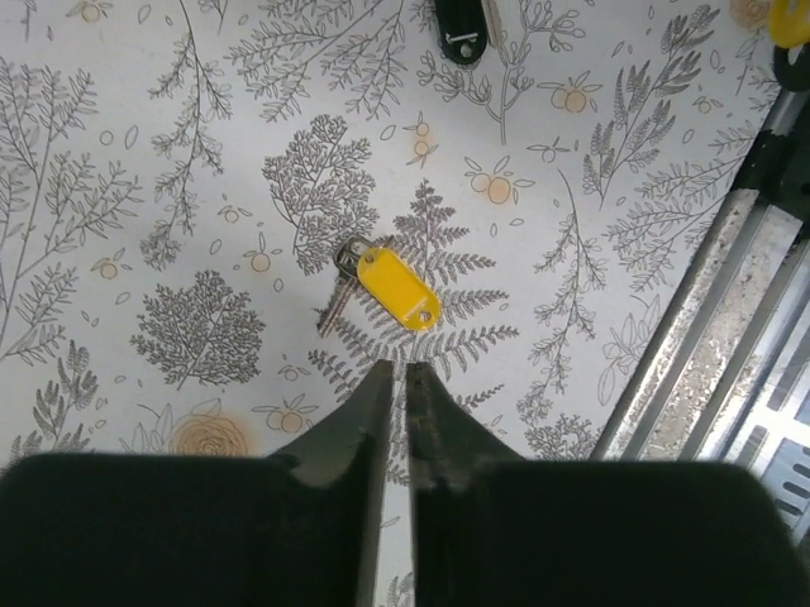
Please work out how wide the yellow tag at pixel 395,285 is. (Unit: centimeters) I'd estimate 2.1 cm.
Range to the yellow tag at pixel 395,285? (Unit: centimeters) Close to 23.5 cm.
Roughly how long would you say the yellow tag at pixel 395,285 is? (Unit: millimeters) I'd put the yellow tag at pixel 395,285 at 48 mm.
